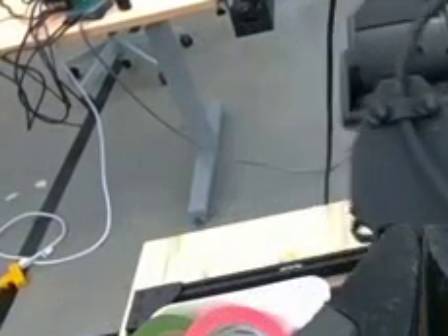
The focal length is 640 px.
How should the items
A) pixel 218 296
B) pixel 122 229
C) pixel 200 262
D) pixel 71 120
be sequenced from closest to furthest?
pixel 218 296 < pixel 200 262 < pixel 122 229 < pixel 71 120

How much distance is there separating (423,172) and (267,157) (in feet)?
7.704

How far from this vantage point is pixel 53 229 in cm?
266.9

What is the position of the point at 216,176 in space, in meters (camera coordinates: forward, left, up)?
(2.620, 0.019, -0.034)

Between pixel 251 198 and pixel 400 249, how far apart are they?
7.730 feet

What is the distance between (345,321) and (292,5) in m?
3.852

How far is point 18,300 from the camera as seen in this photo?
2397 millimetres

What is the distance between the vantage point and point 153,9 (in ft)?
6.290

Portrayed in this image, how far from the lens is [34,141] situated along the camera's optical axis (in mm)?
3303

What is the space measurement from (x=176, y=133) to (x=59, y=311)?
3.230 ft

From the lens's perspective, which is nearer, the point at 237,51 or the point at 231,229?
the point at 231,229

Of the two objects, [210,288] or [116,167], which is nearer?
[210,288]

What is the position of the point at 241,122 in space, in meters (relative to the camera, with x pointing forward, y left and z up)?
(2.887, -0.089, 0.207)

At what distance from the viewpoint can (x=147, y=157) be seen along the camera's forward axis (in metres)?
2.884

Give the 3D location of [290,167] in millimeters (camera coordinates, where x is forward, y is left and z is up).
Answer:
(2526, -270, 4)

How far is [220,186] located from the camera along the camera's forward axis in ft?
8.412

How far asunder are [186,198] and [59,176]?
0.691 metres

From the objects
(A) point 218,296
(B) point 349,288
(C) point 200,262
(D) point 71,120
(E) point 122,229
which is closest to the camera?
(B) point 349,288

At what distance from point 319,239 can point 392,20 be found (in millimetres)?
479

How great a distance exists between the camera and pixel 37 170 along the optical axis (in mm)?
3068

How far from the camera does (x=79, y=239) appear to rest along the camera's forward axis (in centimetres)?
256.0

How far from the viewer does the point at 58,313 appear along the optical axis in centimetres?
228.4

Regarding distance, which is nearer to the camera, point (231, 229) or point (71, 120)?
point (231, 229)
